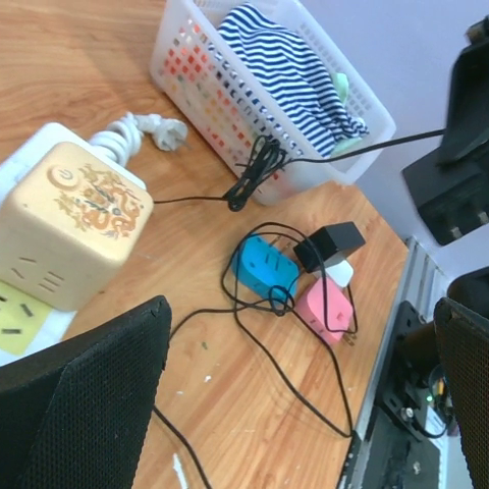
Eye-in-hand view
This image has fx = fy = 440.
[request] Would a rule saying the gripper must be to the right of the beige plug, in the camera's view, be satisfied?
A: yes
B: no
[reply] A
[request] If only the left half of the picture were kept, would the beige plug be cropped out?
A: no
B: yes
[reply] A
